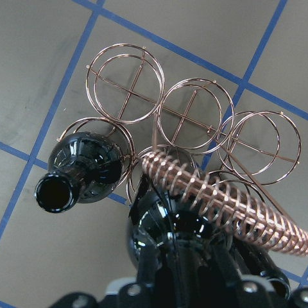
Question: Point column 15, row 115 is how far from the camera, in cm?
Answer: 44

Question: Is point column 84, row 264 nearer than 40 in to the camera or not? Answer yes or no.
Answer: yes

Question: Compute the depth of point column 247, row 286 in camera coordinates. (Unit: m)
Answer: 0.11

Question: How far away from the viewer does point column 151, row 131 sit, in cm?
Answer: 44

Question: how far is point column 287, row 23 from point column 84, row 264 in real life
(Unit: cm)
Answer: 48

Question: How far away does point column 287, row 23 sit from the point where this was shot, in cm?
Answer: 42

